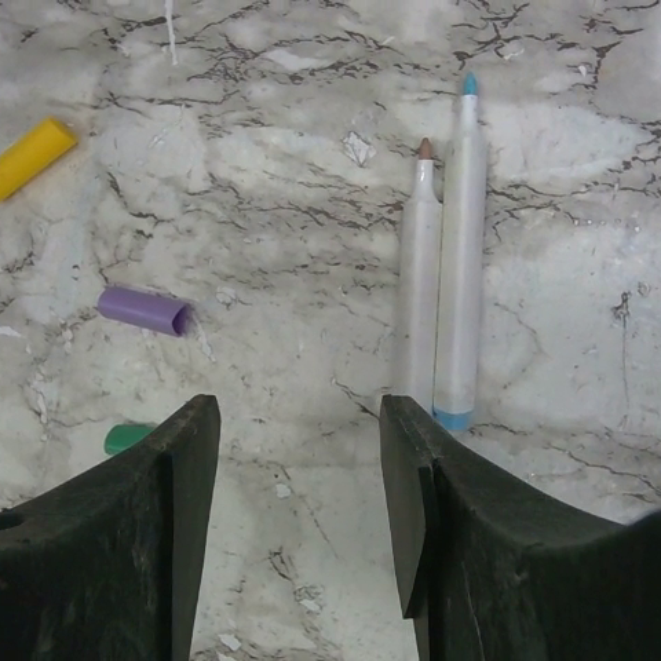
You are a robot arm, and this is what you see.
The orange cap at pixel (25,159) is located 14.6 centimeters from the end effector's fingertips.
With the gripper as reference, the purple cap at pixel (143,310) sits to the left.
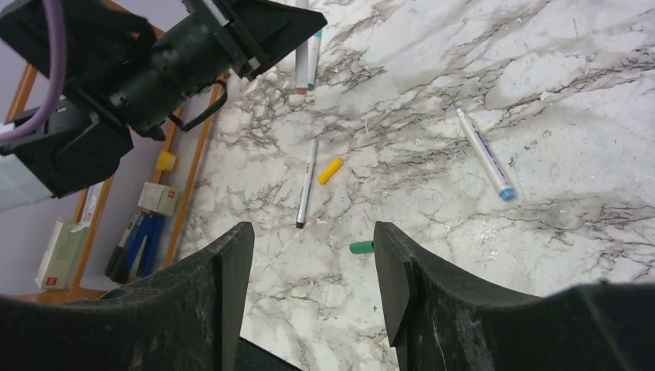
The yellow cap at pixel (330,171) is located 28.7 centimeters from the end effector's fingertips.
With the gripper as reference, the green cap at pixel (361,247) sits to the right.
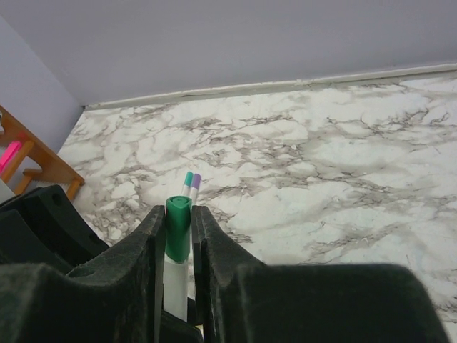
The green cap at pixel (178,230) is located 1.1 centimeters from the end effector's fingertips.
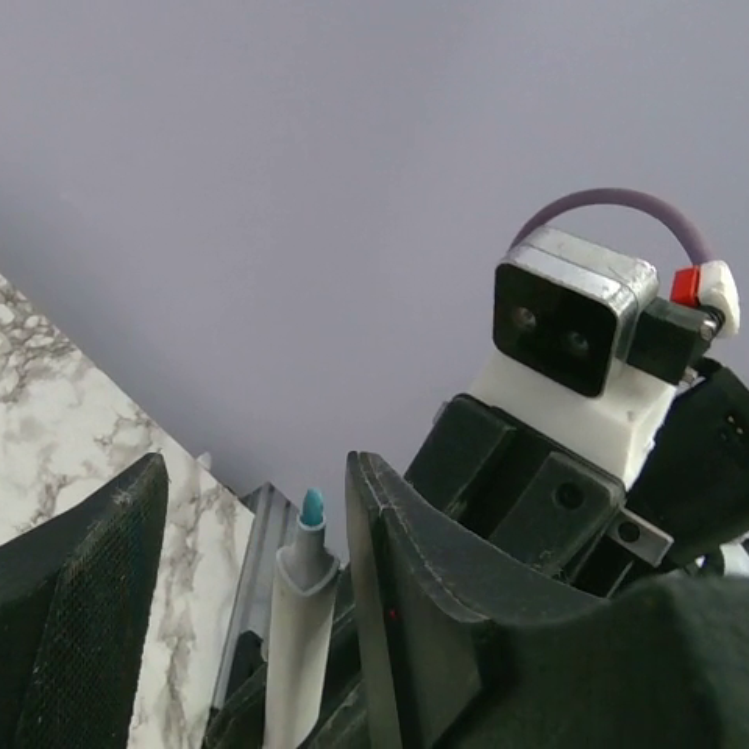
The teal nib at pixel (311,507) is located 3.0 centimeters from the end effector's fingertips.
